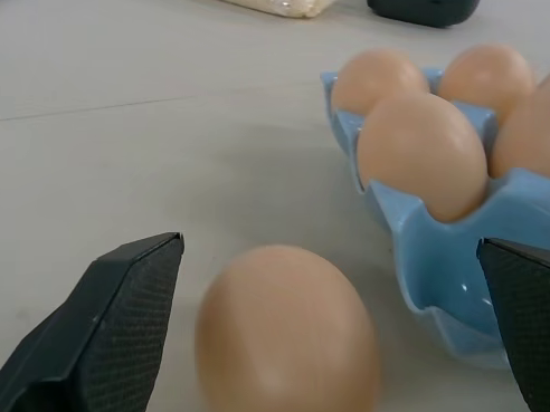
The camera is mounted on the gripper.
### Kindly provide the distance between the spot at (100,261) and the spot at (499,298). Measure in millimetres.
about 79 millimeters

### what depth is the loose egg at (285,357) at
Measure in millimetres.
about 86 millimeters

